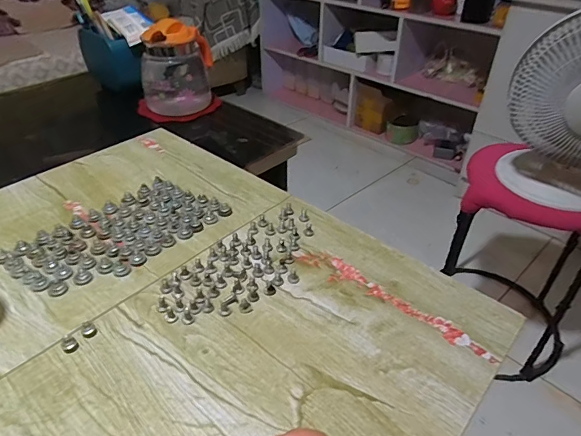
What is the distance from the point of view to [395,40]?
1.472 m

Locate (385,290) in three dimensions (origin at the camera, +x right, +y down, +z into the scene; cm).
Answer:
(9.6, 7.3, 41.9)

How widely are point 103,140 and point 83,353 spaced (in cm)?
92.7

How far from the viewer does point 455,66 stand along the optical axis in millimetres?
1599

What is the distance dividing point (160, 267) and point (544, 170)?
686 millimetres

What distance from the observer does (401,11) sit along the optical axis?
1.397m

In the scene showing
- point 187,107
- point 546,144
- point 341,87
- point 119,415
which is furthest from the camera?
point 341,87

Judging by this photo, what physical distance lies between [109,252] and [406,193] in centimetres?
123.4

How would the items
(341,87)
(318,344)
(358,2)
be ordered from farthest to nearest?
(341,87)
(358,2)
(318,344)

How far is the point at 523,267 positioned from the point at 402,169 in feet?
1.734

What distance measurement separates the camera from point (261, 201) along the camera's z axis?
1.748 ft

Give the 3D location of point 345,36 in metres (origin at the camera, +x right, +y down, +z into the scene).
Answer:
(0.217, -0.716, 1.645)

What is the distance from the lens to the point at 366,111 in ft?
5.734

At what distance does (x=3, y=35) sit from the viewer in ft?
5.116

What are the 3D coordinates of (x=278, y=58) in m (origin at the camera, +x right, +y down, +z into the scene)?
(-0.059, -0.758, 1.977)

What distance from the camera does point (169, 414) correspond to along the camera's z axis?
32.1 centimetres

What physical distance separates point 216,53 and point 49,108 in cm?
95.1

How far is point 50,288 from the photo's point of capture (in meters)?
0.414

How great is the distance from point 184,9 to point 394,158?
1066 millimetres

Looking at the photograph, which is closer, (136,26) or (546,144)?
(546,144)

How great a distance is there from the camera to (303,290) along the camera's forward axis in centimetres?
42.0

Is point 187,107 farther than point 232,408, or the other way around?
point 187,107
